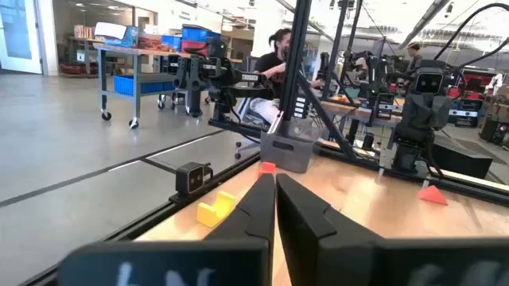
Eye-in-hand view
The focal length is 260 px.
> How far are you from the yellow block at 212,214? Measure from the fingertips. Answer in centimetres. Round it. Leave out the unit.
31
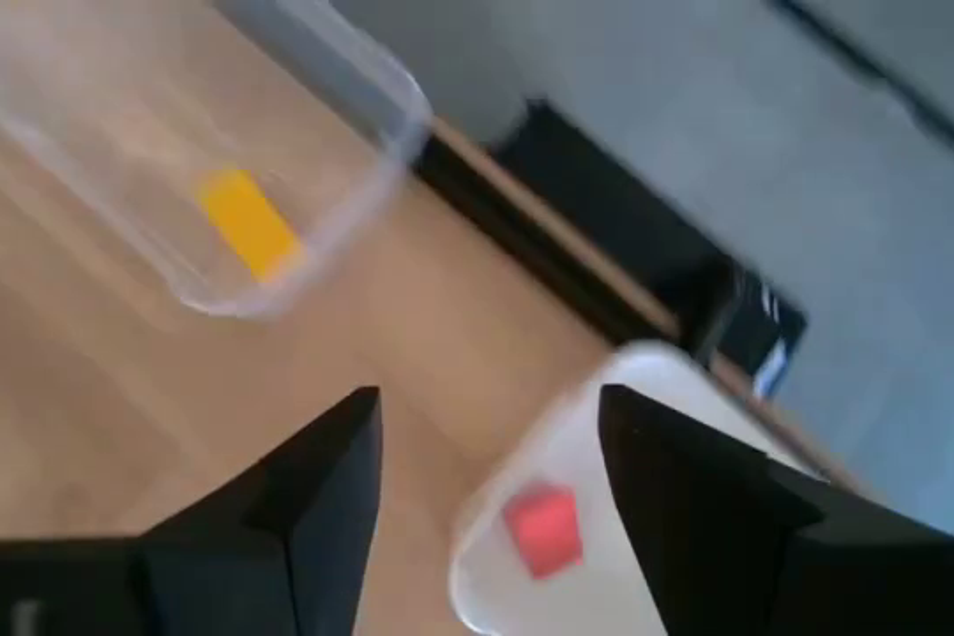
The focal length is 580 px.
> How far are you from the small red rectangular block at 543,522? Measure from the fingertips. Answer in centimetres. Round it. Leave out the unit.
22
